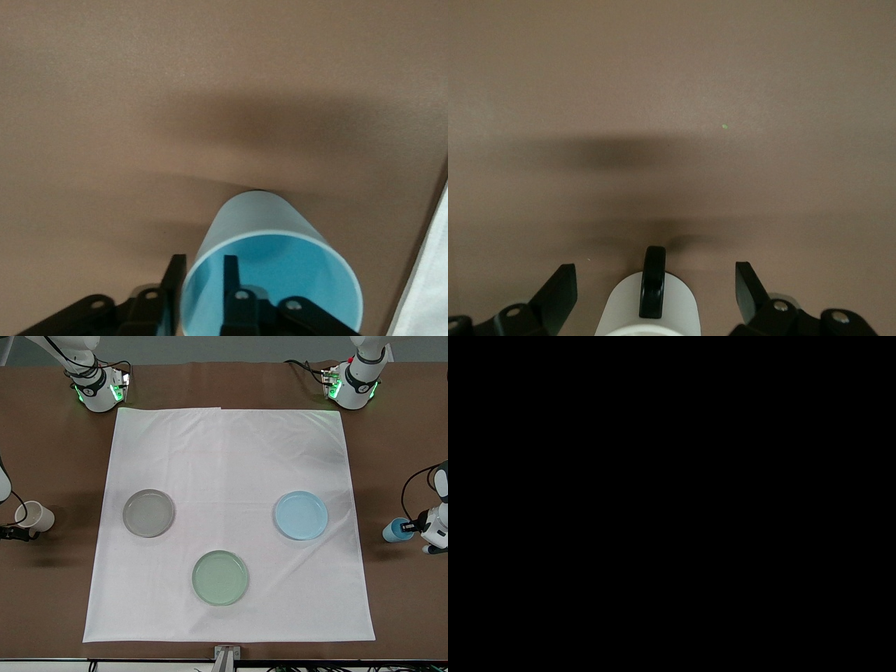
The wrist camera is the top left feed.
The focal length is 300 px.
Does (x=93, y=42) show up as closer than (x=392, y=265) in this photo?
Yes

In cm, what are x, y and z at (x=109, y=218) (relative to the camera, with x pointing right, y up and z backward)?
(-8.0, -3.6, -21.0)

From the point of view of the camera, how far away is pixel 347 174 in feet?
0.651

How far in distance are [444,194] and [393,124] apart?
0.197ft

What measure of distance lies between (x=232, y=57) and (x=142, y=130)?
2.87 inches

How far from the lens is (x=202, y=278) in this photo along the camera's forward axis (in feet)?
0.525

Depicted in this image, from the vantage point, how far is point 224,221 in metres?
0.154

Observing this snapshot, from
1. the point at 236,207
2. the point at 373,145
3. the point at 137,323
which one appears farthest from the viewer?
the point at 373,145

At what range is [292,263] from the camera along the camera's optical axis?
0.653 ft

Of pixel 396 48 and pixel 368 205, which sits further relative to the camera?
pixel 368 205

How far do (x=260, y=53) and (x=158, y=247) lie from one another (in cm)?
14.7

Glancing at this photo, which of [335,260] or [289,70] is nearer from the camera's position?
[335,260]

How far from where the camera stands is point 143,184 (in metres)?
0.203

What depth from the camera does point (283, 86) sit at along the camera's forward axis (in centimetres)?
18.7

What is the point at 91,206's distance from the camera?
20.8 cm

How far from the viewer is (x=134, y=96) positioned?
19.0 centimetres

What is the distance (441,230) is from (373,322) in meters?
0.084

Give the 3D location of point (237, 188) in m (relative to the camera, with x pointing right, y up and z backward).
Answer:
(0.009, -0.014, -0.203)

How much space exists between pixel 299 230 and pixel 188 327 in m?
0.065

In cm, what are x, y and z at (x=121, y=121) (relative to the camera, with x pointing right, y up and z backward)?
(-6.6, 3.0, -19.4)

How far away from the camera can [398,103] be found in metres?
0.187

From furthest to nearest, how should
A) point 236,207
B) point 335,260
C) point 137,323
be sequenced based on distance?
point 236,207 → point 335,260 → point 137,323

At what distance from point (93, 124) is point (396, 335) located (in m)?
0.267
